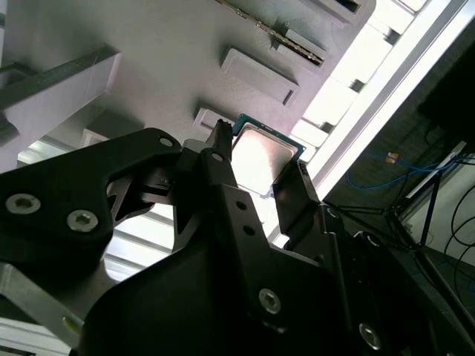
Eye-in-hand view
| the grey fixture block at (238, 64) len | 6 cm |
| the grey fixture block at (238, 64) z distance from camera | 21 cm |
